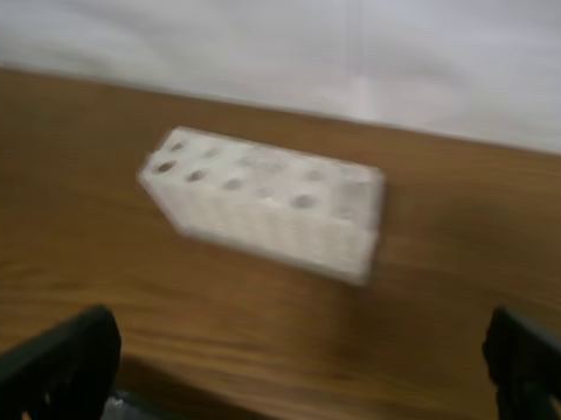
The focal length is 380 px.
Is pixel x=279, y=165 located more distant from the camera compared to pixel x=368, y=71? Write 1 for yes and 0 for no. 0
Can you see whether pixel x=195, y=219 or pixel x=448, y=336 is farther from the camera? Pixel x=195, y=219
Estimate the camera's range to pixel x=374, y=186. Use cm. 27.5 centimeters
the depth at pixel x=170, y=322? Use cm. 33.1 centimeters
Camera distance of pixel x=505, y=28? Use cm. 29.6 centimeters
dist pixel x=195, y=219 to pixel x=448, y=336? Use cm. 23.4 centimeters
